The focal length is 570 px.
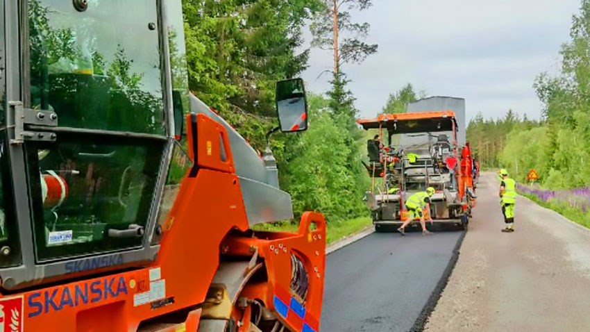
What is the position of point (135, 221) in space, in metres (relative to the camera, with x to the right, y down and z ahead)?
(-0.59, 0.20, 2.10)

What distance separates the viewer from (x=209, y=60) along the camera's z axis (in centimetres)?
1010

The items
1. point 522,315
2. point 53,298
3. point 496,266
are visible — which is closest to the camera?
point 53,298

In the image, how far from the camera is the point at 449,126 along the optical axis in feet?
47.2

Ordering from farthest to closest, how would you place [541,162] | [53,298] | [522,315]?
[541,162] → [522,315] → [53,298]

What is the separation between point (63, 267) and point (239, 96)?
1229 centimetres

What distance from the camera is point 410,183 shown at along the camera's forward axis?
14047 mm

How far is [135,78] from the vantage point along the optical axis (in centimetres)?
210

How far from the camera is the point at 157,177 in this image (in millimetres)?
2178

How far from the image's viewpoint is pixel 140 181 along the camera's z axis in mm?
2115

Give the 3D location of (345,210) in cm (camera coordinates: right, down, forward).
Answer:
(169, 151, 1914)

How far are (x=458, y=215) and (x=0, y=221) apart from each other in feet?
41.7

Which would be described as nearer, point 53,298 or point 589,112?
point 53,298

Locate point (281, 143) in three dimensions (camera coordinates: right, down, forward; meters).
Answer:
(-0.31, -0.52, 13.22)

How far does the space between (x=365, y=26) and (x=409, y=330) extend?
993 inches

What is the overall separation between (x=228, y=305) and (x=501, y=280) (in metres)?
5.82

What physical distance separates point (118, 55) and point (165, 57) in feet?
0.79

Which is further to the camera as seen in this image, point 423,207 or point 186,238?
point 423,207

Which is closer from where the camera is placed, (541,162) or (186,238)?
(186,238)

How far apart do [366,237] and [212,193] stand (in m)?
10.0

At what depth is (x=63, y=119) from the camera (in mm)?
1752

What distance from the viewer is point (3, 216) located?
5.24 feet

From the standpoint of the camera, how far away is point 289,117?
10.8 ft
